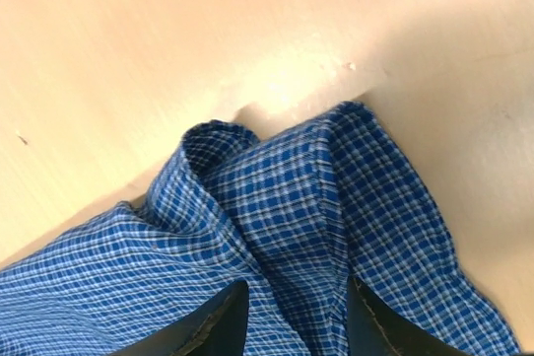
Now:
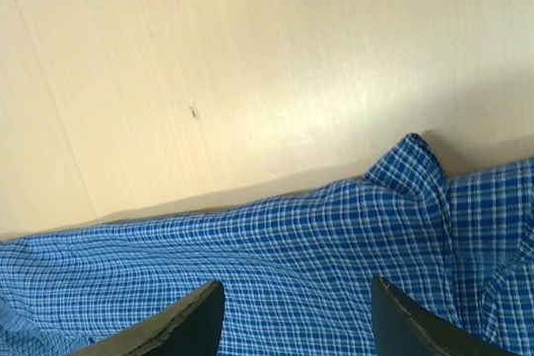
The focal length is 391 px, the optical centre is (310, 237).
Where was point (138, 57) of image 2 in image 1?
out of view
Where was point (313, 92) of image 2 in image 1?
[125, 85]
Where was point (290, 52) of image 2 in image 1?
[86, 49]
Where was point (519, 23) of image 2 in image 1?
out of view
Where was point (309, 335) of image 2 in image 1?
hidden
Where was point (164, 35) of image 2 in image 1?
out of view
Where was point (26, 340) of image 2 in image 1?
out of view
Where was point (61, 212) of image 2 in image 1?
out of view
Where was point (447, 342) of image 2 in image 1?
on the gripper
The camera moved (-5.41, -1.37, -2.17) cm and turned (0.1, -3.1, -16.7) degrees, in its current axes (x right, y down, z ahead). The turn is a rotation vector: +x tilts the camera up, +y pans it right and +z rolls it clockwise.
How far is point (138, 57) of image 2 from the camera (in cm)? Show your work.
Same point in image 1: out of view, so can't triangulate
Depth by eye ≈ 25.5 cm
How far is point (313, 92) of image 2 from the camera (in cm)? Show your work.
Same point in image 1: (125, 85)
Lens distortion: small
Corrected for the turn = (125, 85) rotated by (-0.1, 3.1, 16.7) degrees = (200, 46)
Parallax in x = 200 - 313 = -113 px
Pixels from centre = 200 - 310 = -110 px
Depth = (focal length × move right - pixels from centre × move ahead) / parallax = (391 × (-5.41) - (-110) × (-2.17)) / (-113) = (-2115.31 - 238.7) / (-113) = -2354.01 / (-113) = 20.8 cm
